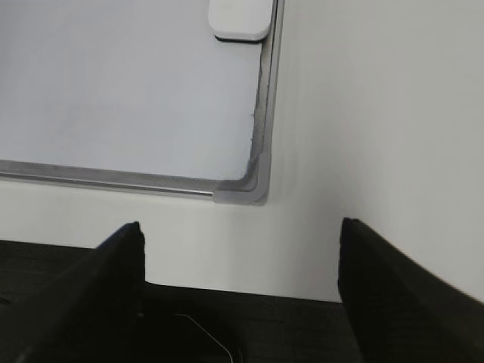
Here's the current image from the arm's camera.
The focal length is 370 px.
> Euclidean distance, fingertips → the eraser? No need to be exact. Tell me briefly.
Looks like 0.32 metres.
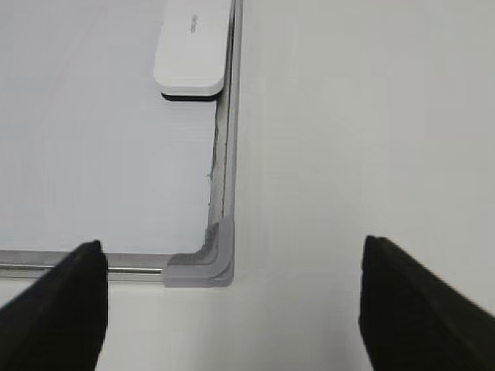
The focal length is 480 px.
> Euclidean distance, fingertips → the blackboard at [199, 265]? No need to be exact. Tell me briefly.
Looks like 0.22 metres.
